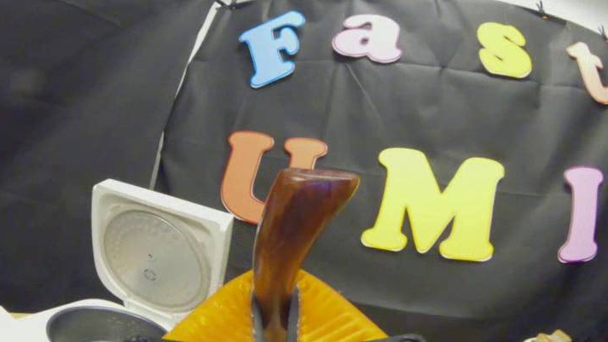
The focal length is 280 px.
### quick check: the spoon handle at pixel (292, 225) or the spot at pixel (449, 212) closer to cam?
spoon handle at pixel (292, 225)

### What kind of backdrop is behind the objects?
A black cloth with colourful letters

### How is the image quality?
Slightly soft and grainy

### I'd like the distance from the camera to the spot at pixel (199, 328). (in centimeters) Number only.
8.0

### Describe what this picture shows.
A gripper with orange ribbed fingers is at a glossy brown handle-like object, with an open white cooker to the left and colourful letters on a black cloth behind.

